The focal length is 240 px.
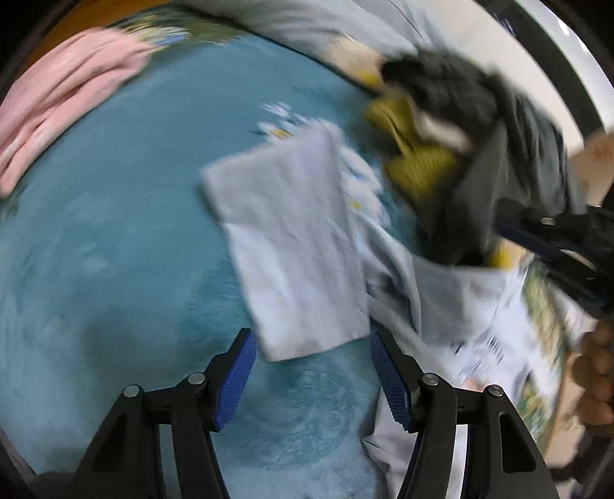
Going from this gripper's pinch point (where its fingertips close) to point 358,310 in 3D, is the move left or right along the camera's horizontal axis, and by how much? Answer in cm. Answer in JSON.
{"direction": "right", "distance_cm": 3.6}

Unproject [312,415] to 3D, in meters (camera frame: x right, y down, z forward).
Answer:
(0.001, 0.108, 0.147)

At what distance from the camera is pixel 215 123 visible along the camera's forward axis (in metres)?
0.197

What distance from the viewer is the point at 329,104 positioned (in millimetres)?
262

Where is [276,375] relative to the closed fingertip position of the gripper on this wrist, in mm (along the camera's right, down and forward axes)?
(-23, 41, 19)

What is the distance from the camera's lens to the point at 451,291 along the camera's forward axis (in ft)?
0.585

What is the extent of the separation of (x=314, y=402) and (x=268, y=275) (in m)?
0.099

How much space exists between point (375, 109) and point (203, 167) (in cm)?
19.2

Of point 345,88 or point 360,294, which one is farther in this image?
point 345,88

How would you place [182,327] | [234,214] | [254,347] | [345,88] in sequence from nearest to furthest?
[254,347] → [182,327] → [234,214] → [345,88]

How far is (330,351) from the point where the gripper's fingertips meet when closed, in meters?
0.049

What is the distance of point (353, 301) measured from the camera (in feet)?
0.562

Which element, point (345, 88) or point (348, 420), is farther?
point (345, 88)

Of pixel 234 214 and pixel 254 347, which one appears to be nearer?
pixel 254 347

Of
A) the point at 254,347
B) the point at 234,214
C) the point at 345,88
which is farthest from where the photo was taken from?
the point at 345,88

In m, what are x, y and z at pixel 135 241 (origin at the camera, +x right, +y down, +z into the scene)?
(-0.132, -0.019, 0.142)

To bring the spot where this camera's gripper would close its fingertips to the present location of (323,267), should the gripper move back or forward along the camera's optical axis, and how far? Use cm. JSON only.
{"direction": "forward", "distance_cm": 3.6}

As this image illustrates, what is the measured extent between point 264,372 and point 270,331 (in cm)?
2.9

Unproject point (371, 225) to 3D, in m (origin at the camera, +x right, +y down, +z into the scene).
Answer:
(0.053, -0.035, 0.196)

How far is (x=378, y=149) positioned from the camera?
0.852 feet

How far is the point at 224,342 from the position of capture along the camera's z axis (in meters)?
0.145

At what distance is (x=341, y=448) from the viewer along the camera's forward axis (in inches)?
5.65

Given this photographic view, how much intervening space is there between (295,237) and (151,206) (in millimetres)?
120

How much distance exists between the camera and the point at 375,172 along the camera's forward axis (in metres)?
0.243

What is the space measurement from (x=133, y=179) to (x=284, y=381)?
206 mm

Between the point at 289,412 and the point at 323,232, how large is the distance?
129mm

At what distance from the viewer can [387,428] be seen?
15.3cm
